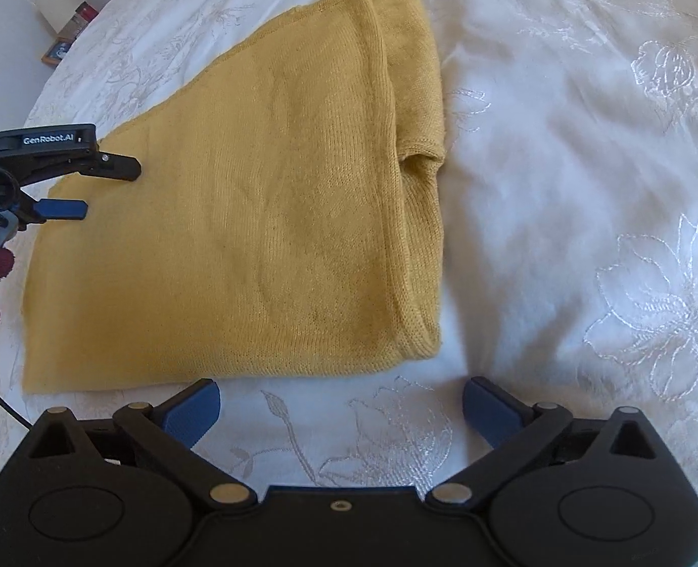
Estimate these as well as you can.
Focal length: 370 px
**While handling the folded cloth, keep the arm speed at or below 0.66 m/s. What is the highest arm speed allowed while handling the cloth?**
The highest arm speed allowed is 0.66 m/s.

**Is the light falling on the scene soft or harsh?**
Soft

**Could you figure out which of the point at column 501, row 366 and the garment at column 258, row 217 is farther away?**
The garment at column 258, row 217 is farther.

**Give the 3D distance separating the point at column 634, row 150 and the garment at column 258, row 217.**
It's about 17.3 centimeters.

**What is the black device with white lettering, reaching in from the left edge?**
Gripper

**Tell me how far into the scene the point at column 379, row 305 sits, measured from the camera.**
Looks like 13.3 centimeters.

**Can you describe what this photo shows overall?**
A folded mustard-yellow piece of knitted fabric lies on a shiny white cover embroidered with flowers. A black gripper with two blue-padded fingers is in the foreground, and part of another one reaches in from the left.

